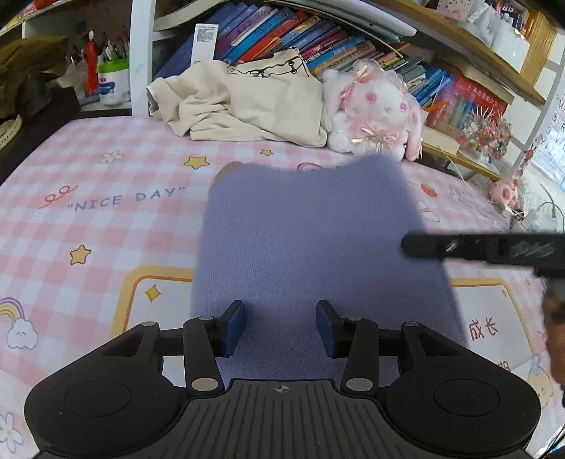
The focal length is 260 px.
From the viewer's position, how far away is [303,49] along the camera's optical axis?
420 millimetres

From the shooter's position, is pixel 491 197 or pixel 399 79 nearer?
pixel 399 79

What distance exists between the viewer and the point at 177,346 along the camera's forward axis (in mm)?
87

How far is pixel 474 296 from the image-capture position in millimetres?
278

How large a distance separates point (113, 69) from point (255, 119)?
1.193ft

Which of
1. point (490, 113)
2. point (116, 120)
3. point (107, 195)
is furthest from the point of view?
point (490, 113)

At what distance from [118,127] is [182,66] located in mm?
185

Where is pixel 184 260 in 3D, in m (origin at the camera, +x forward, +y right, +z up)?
(0.234, -0.092, -0.016)

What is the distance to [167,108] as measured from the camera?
0.382 m

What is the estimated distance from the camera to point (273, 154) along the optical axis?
39.6 cm

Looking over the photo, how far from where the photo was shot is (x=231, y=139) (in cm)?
39.8

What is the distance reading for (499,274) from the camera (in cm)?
32.1

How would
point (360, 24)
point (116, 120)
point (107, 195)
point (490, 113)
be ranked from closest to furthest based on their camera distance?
point (107, 195) → point (360, 24) → point (116, 120) → point (490, 113)

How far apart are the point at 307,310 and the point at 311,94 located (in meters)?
0.400

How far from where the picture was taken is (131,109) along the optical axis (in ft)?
1.351

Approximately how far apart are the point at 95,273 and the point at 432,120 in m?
0.692

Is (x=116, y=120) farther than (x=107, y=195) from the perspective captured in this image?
Yes

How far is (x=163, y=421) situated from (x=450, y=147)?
700 mm

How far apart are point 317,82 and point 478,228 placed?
0.407m

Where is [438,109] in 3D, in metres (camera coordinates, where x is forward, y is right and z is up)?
(0.486, 0.369, 0.318)

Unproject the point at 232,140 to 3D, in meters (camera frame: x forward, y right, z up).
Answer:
(0.398, -0.082, 0.167)

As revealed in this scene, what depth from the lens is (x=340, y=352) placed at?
0.313ft

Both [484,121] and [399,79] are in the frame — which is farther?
[484,121]
